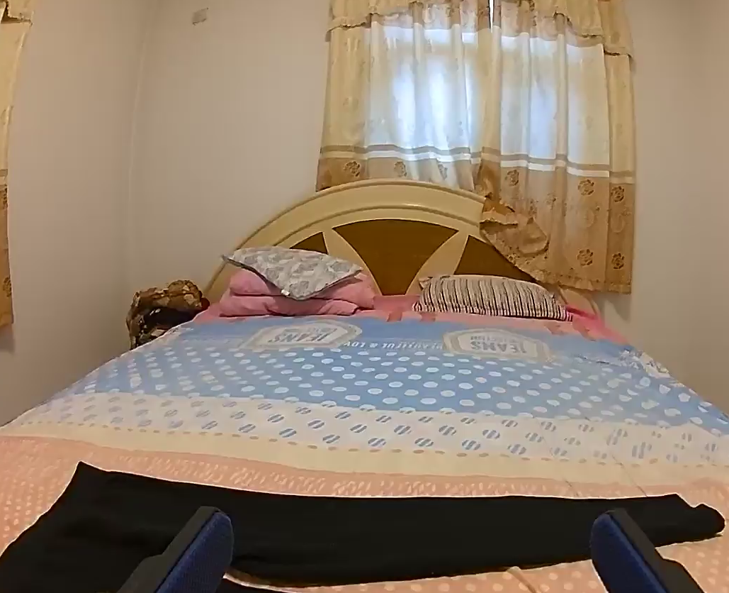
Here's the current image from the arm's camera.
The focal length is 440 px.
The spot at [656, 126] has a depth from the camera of 1.8 m.
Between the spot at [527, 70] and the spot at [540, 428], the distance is 1.8 m.
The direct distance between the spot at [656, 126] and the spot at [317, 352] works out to 2.0 m.
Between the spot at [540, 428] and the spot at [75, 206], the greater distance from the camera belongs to the spot at [75, 206].
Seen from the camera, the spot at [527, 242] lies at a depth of 1.9 m.
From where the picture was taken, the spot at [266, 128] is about 2.1 m away.
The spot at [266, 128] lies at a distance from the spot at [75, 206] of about 1.0 m.
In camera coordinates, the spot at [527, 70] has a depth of 1.8 m.
